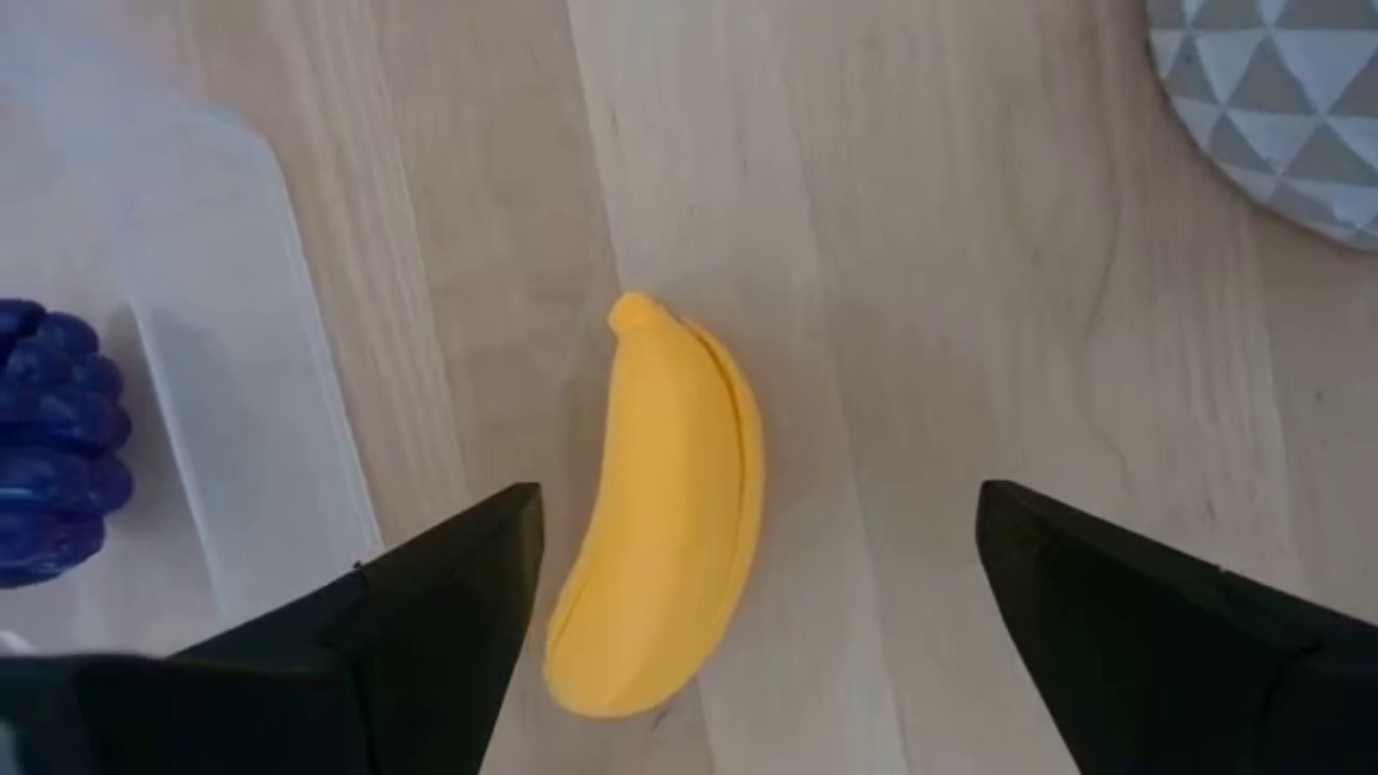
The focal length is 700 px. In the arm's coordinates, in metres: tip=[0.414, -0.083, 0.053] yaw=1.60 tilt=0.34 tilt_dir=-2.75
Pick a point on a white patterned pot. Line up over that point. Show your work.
White patterned pot: at (1264, 63)
Where the gripper would land: (764, 472)
Gap right in the image ~ 0.087 m
Gap up in the image ~ 0.075 m
Image right, in the arm's axes = (cos(yaw), sin(yaw)) = (cos(1.60), sin(1.60)) = (-0.029, 1.000)
Image up, in the arm's axes = (-sin(yaw), cos(yaw)) = (-1.000, -0.029)
Move = gap right * image right + gap up * image up = 0.087 * (-0.029, 1.000) + 0.075 * (-1.000, -0.029) = (-0.078, 0.085) m
Goal = tip + move = (0.414, -0.083) + (-0.078, 0.085) = (0.336, 0.002) m
Distance to move = sqrt((-0.078)**2 + 0.085**2) = 0.115 m
Lined up before moving (within 0.02 m)? 0.115 >= 0.02, so no
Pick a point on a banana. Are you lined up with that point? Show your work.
Banana: at (662, 567)
Where the gripper would land: (764, 472)
Gap right in the image ~ -0.021 m
Gap up in the image ~ -0.018 m
Image right, in the arm's axes = (cos(yaw), sin(yaw)) = (cos(1.60), sin(1.60)) = (-0.029, 1.000)
Image up, in the arm's axes = (-sin(yaw), cos(yaw)) = (-1.000, -0.029)
Move = gap right * image right + gap up * image up = -0.021 * (-0.029, 1.000) + (-0.018) * (-1.000, -0.029) = (0.019, -0.020) m
Goal = tip + move = (0.414, -0.083) + (0.019, -0.020) = (0.433, -0.103) m
Distance to move = sqrt(0.019**2 + (-0.020)**2) = 0.028 m
Lined up (within 0.02 m)? 0.028 >= 0.02, so no
